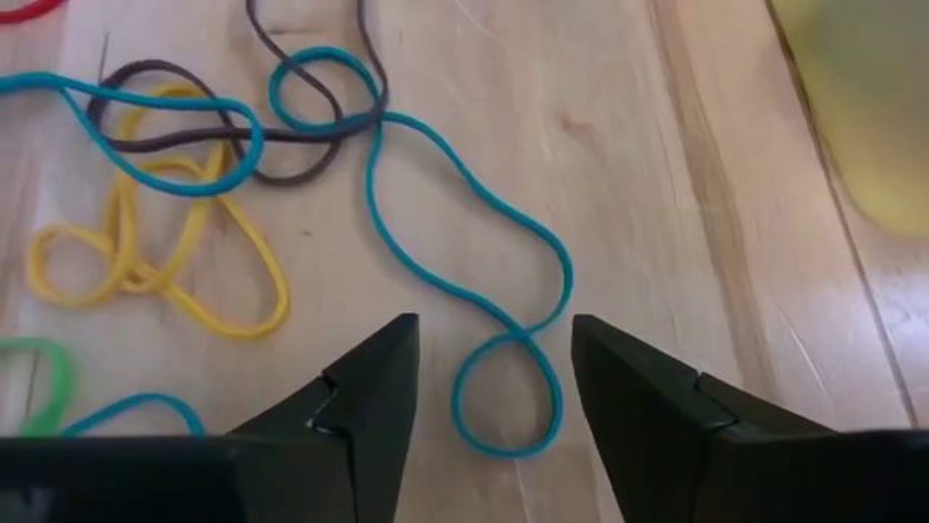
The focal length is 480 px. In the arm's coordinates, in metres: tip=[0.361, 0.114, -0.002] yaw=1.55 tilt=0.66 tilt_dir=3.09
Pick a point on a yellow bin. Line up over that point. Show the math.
Yellow bin: pixel (857, 38)
Where the gripper would land: (503, 344)
Offset right in the picture ≈ 0.099 m
Offset up in the picture ≈ 0.083 m
Picture right, in the arm's axes = (cos(yaw), sin(yaw)) = (cos(1.55), sin(1.55)) = (0.021, 1.000)
Picture up, in the arm's axes = (-sin(yaw), cos(yaw)) = (-1.000, 0.021)
Move = offset right · picture right + offset up · picture up = 0.099 · (0.021, 1.000) + 0.083 · (-1.000, 0.021) = (-0.081, 0.101) m
Goal = tip + move = (0.361, 0.114) + (-0.081, 0.101) = (0.280, 0.215) m
Length of the move = √((-0.081)² + 0.101²) = 0.129 m
Lined up to begin with (within 0.02 m)? 0.129 ≥ 0.02, so no
